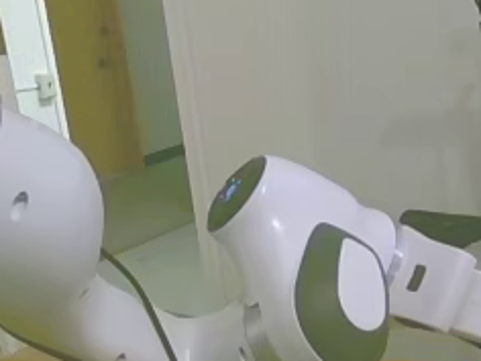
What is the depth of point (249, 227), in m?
0.559
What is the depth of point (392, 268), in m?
0.607
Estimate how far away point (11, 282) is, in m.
0.461
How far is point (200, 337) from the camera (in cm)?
59.8
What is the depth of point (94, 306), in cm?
59.2
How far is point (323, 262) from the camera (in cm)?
56.4
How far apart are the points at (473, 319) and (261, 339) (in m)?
0.165
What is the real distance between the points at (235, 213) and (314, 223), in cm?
5.9
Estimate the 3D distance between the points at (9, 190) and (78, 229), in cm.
6.4
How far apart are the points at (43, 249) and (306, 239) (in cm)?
19.4
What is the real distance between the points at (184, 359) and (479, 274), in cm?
23.6
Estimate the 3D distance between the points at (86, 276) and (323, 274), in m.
0.173
